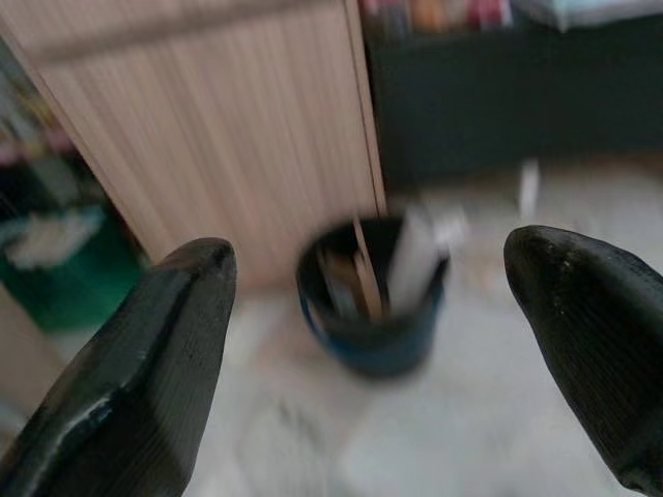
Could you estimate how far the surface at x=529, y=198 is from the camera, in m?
Somewhere near 1.118 metres.
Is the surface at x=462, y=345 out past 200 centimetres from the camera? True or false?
false
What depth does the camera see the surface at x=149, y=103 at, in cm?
Estimated at 73.9 centimetres.
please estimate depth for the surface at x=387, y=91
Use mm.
Roughly 861 millimetres.
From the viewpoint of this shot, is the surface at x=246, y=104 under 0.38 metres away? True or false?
false
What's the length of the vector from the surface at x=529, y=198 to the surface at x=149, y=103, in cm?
Around 94.8 centimetres, point to point.
